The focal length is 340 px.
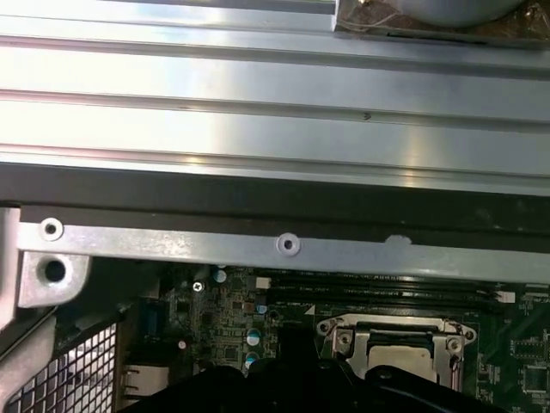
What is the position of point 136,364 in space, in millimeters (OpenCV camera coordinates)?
(-76, 85, 188)

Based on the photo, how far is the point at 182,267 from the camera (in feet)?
0.716

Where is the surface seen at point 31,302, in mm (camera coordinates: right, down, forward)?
(-52, 20, 73)

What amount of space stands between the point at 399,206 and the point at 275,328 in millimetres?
166

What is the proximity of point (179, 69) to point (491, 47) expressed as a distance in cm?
23.0

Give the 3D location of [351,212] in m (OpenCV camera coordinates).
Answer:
(0.016, 0.000, 0.071)

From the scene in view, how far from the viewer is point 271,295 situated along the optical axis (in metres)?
0.215

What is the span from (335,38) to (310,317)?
0.197 metres

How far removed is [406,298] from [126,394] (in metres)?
0.174

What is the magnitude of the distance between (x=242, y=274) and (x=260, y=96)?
0.413 feet

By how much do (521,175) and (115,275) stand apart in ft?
0.891

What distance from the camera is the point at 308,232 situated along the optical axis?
71 mm

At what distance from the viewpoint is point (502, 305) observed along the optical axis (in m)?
0.205

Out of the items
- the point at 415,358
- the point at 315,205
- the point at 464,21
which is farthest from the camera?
the point at 464,21

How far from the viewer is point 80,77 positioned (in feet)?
0.799

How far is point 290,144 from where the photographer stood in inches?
9.68

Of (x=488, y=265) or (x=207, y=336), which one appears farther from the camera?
(x=207, y=336)

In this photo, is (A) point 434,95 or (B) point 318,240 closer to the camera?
(B) point 318,240

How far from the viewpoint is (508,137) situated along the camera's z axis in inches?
9.69

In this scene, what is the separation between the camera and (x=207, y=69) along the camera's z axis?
0.246 metres

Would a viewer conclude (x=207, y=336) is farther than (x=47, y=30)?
No

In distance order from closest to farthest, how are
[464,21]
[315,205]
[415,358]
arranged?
[315,205]
[415,358]
[464,21]

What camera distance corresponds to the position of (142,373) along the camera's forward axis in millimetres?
187
